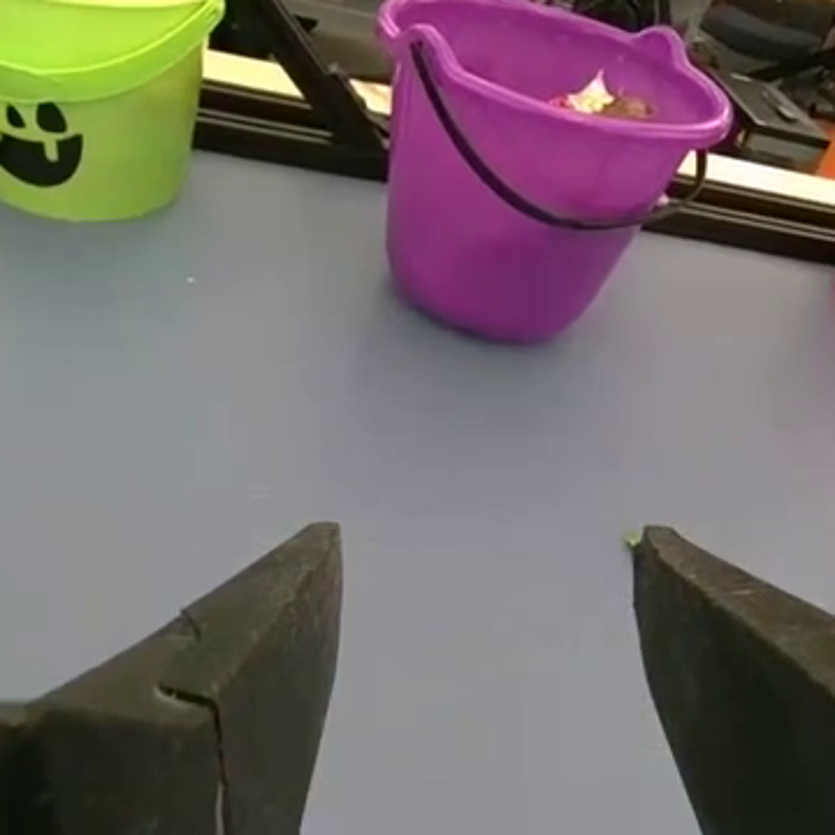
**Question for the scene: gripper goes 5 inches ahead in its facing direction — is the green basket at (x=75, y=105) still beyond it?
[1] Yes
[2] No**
1

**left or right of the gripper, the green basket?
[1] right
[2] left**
2

